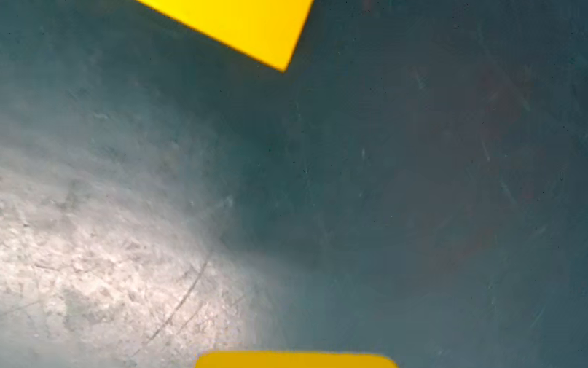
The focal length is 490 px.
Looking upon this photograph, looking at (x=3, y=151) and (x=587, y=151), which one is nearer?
(x=3, y=151)

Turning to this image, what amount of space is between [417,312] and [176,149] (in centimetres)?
12.1

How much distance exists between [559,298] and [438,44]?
124 mm

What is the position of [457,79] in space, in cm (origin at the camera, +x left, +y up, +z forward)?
(-6.0, 3.5, 19.5)

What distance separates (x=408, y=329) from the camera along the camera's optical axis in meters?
0.213

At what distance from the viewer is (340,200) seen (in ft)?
0.636

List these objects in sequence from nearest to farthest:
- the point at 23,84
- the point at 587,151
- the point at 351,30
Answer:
1. the point at 23,84
2. the point at 351,30
3. the point at 587,151

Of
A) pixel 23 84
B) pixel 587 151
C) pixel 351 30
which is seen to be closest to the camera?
pixel 23 84

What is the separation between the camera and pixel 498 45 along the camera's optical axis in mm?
196

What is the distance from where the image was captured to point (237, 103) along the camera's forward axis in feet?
0.583

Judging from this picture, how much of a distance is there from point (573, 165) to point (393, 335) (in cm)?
9.9

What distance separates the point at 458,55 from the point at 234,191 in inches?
3.75

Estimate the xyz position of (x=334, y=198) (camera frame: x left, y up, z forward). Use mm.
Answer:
(-15, -6, 193)

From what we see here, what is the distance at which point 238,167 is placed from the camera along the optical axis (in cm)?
18.2

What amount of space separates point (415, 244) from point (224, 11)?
4.43 inches

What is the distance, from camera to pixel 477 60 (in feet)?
0.641

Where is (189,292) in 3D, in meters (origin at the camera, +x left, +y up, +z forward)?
(0.041, -0.040, 0.187)

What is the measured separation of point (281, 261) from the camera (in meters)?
0.193

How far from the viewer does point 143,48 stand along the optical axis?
16.7 centimetres

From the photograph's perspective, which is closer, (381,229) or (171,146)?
(171,146)

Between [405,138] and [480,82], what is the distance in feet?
0.112

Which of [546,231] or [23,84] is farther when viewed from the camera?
[546,231]

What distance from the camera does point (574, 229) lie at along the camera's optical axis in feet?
0.726
